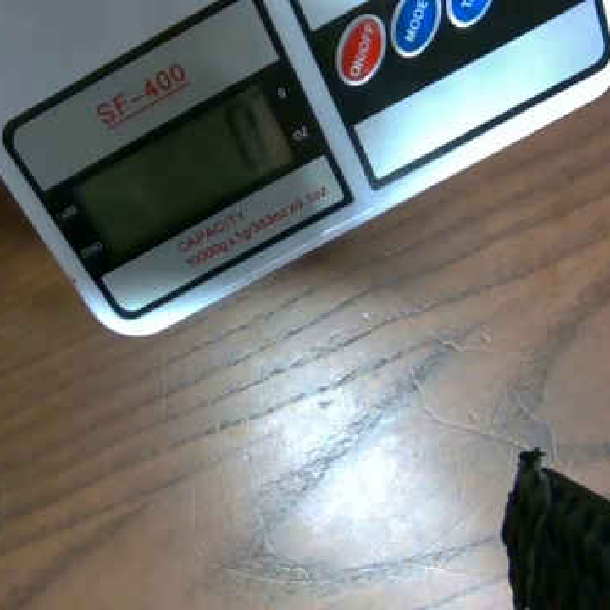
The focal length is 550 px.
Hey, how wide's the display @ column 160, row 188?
2.1 cm
